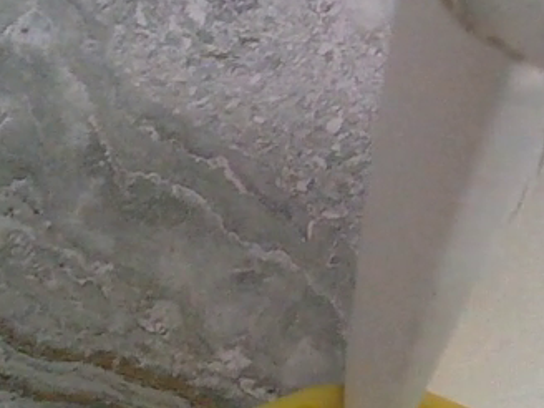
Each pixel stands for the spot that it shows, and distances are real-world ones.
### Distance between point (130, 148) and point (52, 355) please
About 0.037 m apart.

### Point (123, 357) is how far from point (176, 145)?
It comes to 0.038 m.

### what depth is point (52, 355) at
Depth: 0.112 m.

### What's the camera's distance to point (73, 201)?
That's 0.113 m.

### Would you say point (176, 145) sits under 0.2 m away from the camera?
yes

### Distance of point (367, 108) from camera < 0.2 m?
yes

